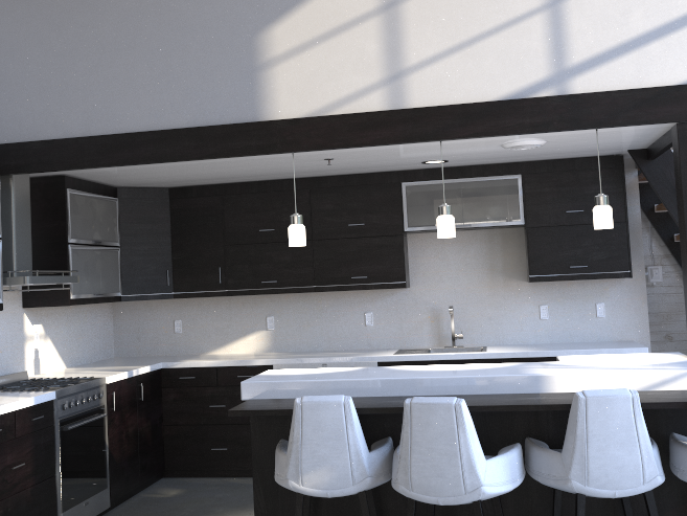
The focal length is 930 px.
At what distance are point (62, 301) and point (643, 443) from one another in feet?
13.1

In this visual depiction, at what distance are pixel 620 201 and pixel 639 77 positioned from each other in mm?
2066

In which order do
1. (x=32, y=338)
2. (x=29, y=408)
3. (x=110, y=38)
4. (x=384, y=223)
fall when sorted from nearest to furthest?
(x=29, y=408)
(x=110, y=38)
(x=32, y=338)
(x=384, y=223)

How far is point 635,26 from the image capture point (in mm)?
5040

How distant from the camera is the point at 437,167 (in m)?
7.22

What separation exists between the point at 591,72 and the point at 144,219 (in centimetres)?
380

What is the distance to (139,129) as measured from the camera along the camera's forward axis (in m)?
5.47

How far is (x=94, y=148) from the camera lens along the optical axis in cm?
548

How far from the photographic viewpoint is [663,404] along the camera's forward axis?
4.06m

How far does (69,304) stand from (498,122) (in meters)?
3.17

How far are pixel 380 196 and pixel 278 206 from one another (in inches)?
32.0

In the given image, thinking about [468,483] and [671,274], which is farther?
[671,274]

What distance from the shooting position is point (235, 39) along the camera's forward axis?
5382 millimetres

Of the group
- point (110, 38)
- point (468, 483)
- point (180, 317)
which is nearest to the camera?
point (468, 483)

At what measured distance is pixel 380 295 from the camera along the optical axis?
7566mm

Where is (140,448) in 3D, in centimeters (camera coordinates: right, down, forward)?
(-146, 137, 667)

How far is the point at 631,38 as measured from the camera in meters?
5.04

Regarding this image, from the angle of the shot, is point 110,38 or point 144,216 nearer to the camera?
point 110,38

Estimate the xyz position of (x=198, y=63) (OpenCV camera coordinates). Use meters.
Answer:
(-0.86, -1.15, 5.42)

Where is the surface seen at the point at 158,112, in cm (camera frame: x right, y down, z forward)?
(-111, -87, 545)

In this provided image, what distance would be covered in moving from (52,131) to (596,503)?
12.1 ft

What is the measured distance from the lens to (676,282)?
24.9 ft

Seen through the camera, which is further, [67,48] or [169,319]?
[169,319]
